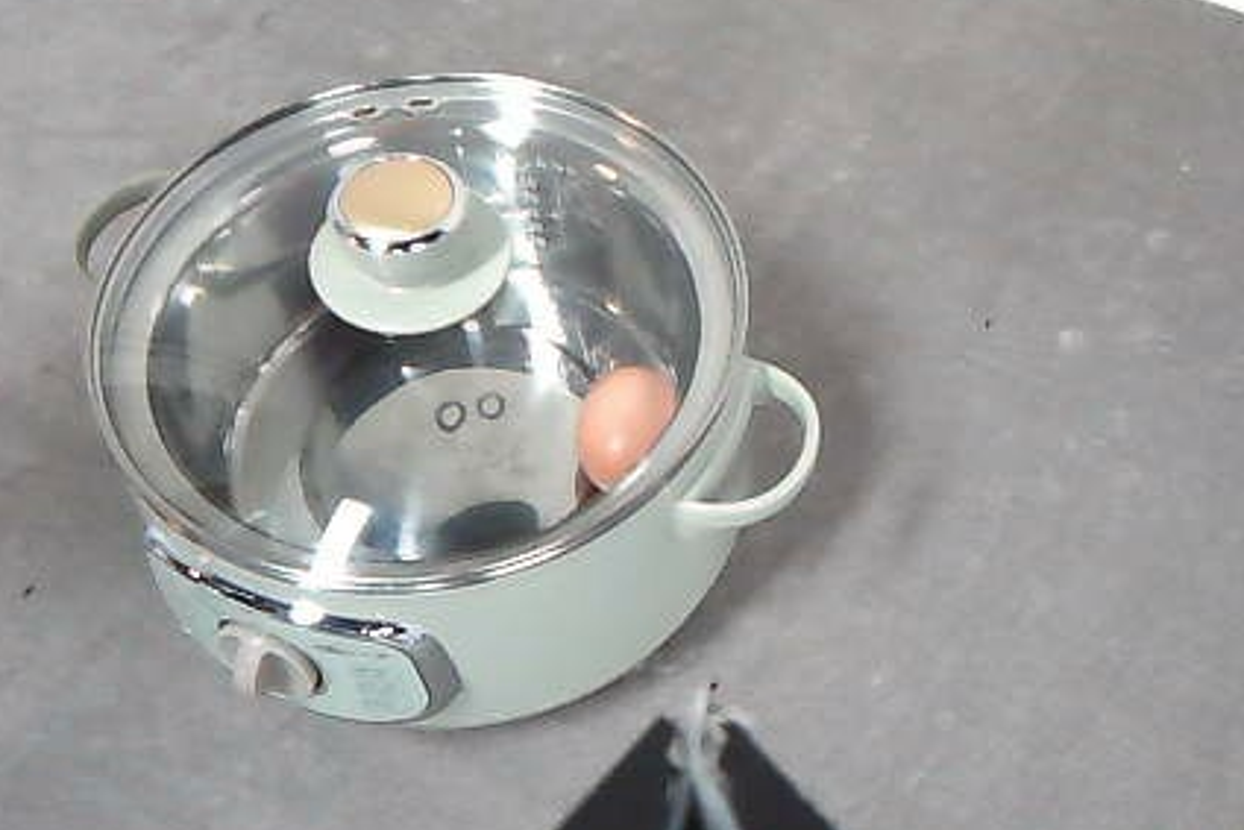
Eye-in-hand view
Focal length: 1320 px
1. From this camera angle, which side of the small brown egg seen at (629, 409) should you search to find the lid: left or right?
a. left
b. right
a
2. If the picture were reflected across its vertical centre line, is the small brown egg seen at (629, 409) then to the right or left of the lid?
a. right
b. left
b
